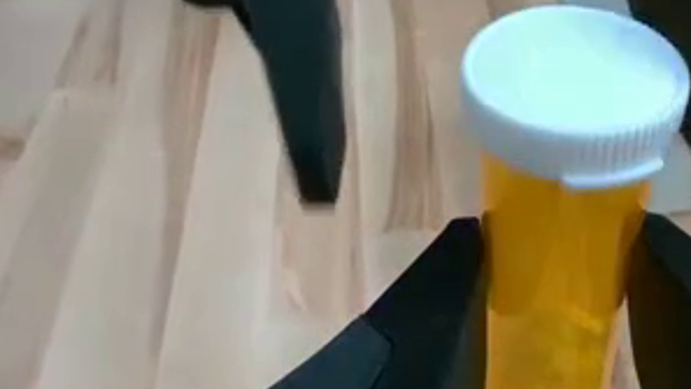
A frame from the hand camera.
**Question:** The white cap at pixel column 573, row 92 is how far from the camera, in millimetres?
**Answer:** About 76mm

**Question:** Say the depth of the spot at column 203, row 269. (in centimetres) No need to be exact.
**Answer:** About 38cm

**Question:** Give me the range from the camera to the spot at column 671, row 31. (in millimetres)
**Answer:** About 100mm

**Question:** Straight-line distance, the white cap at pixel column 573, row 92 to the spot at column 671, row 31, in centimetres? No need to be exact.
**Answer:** About 4cm

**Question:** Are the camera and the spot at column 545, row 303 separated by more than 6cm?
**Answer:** Yep

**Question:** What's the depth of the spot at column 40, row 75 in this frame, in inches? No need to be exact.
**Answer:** About 20in

